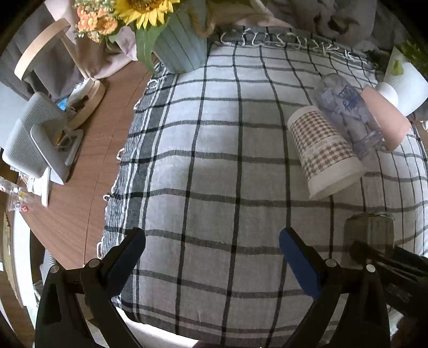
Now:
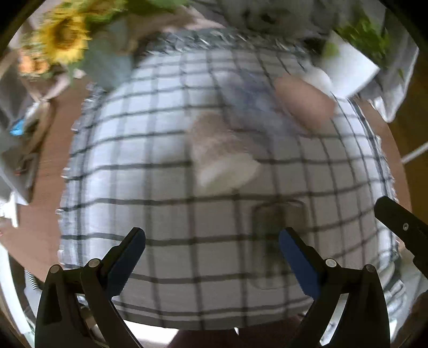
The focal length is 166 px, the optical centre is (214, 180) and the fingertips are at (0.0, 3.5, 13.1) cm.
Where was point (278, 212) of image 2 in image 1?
[369, 226]
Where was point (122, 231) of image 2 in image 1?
[196, 232]
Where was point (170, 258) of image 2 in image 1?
[258, 268]
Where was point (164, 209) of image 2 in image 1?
[256, 210]
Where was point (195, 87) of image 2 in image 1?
[279, 82]
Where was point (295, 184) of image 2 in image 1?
[377, 197]
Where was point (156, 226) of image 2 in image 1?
[244, 230]
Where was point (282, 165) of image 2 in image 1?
[368, 177]
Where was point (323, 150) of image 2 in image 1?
[394, 167]
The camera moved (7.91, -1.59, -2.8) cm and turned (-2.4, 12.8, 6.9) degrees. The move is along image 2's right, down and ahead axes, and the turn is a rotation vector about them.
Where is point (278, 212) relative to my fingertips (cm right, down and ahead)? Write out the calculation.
Same point in image 1: (369, 226)
Lens distortion: too large to triangulate
Depth by eye ≈ 22.5 cm
Right of the camera ≈ 9.3 cm
Down from the camera ≈ 4.8 cm
Offset = (right, down, depth) - fingertips = (9.3, 4.8, 22.5) - (0.0, 3.5, 13.1) = (9.3, 1.3, 9.4) cm
If I closed now, would that point be between the fingertips? no
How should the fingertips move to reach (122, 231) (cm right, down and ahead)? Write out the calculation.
Same point in image 1: (196, 232)
Lens distortion: too large to triangulate
Depth by eye ≈ 20.2 cm
Right of the camera ≈ -13.3 cm
Down from the camera ≈ 7.4 cm
Offset = (right, down, depth) - fingertips = (-13.3, 7.4, 20.2) - (0.0, 3.5, 13.1) = (-13.3, 3.9, 7.1) cm
If I closed now, would that point be between the fingertips? no
